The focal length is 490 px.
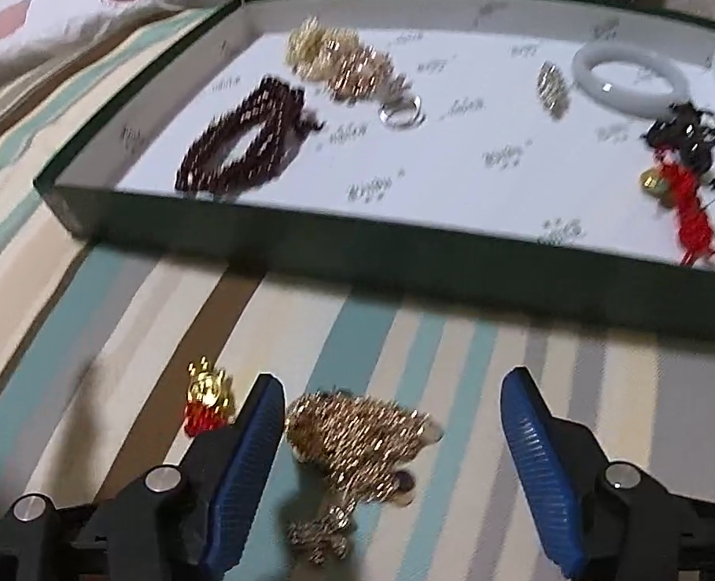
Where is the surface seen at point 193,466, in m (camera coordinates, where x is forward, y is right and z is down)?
(0.084, -0.032, 0.034)

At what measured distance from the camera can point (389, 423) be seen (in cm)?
13.1

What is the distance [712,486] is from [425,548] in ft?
0.28

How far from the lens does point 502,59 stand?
0.24m

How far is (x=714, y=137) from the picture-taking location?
7.09 inches

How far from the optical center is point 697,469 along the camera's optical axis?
0.346ft

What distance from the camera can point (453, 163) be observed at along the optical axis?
0.19 meters

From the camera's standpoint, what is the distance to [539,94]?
217 millimetres

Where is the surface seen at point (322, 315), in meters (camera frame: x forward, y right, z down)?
(0.158, -0.011, 0.008)

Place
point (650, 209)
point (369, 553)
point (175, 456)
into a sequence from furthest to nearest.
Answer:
point (650, 209), point (175, 456), point (369, 553)

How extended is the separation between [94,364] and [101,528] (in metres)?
0.10

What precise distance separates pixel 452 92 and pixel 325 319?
143 mm

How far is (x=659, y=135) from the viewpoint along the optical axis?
0.18 metres

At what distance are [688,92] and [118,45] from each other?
1.579 feet

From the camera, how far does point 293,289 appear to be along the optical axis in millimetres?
167

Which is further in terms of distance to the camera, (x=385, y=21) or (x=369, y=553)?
(x=385, y=21)

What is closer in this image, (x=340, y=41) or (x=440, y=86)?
(x=440, y=86)
